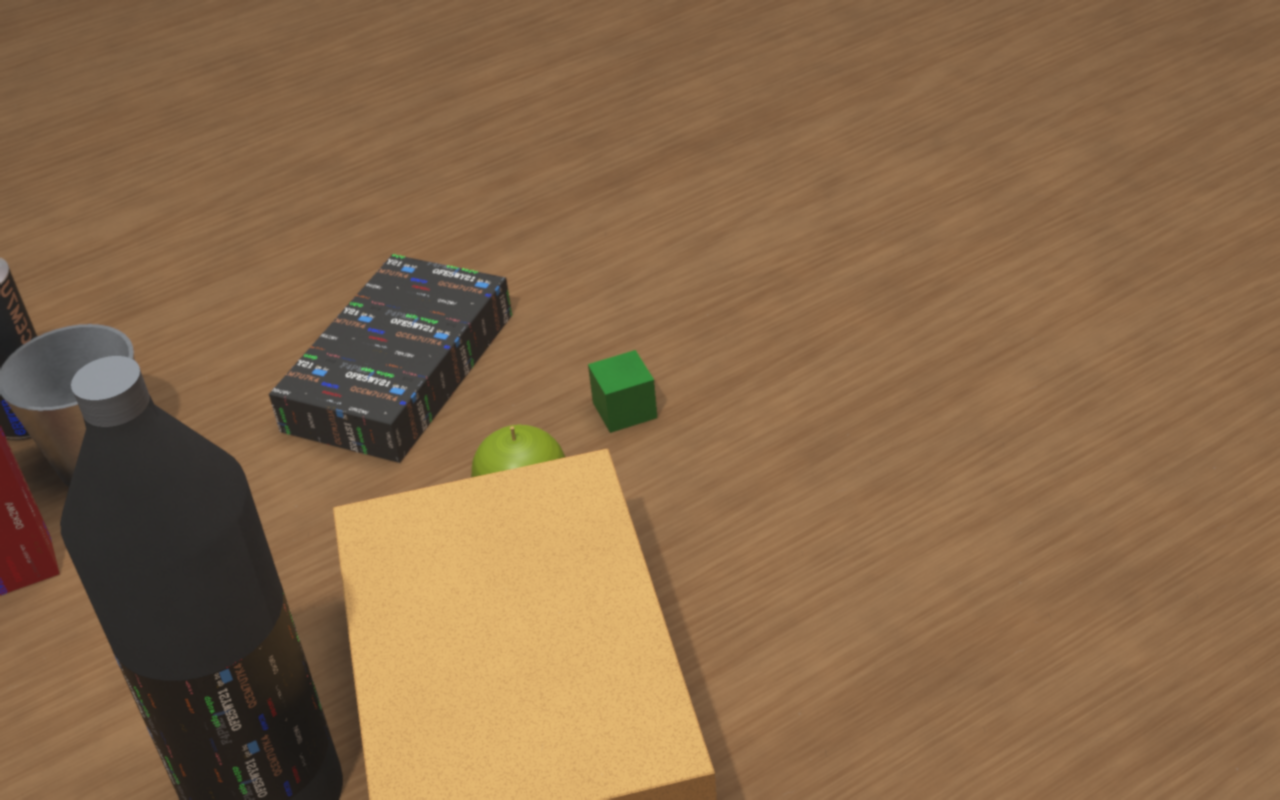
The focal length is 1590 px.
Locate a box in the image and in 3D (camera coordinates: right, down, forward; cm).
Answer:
(392, 357), at (-17.7, -3.0, 113.6)

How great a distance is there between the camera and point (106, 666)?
0.99m

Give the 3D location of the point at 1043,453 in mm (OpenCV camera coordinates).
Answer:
(271, 36, 1068)

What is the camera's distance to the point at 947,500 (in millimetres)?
1041

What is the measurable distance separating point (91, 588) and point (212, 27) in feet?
3.33

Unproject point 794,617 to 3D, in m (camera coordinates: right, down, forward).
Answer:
(0.095, 0.133, 0.976)

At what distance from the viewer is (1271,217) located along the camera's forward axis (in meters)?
1.25

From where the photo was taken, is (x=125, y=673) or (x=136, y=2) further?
(x=136, y=2)

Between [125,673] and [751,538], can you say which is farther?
[751,538]

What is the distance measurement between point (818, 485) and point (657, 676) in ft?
0.84

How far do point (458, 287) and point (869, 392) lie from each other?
0.32 metres

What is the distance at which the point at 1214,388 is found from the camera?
110.3cm

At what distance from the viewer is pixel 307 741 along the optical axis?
0.85 m

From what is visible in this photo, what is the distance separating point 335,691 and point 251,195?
57.2 centimetres

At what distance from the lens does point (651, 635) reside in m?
0.87

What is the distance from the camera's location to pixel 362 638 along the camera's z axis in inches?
34.68

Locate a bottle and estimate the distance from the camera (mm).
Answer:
(192, 600), 741 mm

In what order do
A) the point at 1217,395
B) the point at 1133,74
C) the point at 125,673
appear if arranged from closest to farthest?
the point at 125,673, the point at 1217,395, the point at 1133,74

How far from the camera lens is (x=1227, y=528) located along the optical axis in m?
1.00
